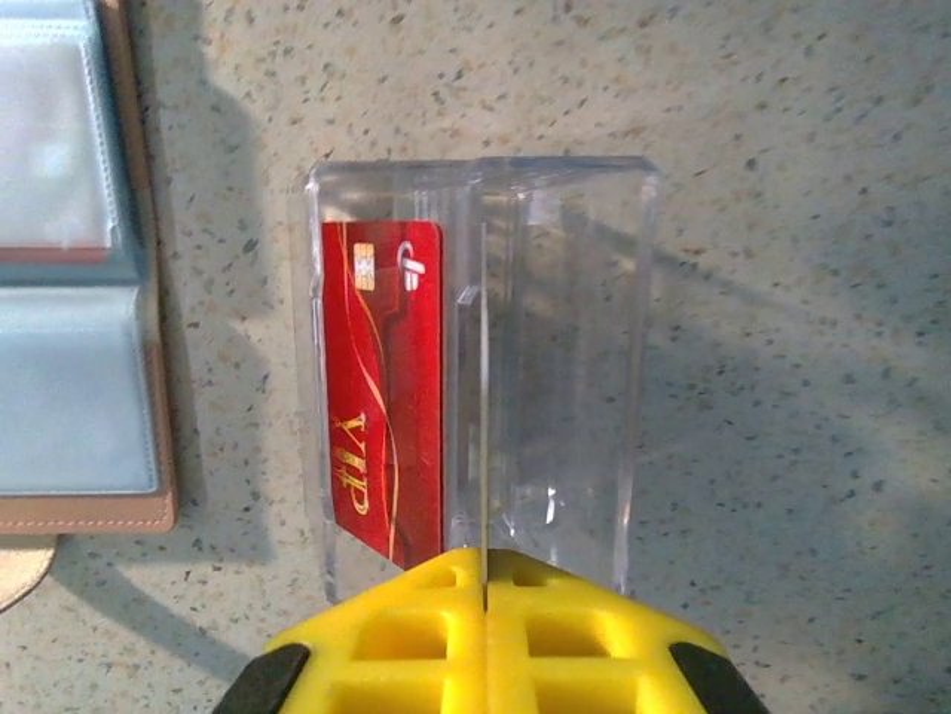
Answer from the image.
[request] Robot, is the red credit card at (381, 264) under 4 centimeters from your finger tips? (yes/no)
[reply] No.
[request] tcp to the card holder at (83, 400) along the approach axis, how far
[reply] 7.4 centimeters.
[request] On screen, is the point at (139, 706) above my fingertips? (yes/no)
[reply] No.
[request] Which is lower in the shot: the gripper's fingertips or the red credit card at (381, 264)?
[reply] The gripper's fingertips.
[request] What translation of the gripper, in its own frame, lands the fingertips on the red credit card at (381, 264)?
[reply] 2.2 centimeters to the left; 3.7 centimeters up; 5.1 centimeters forward.
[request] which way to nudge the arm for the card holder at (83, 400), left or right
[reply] Left.
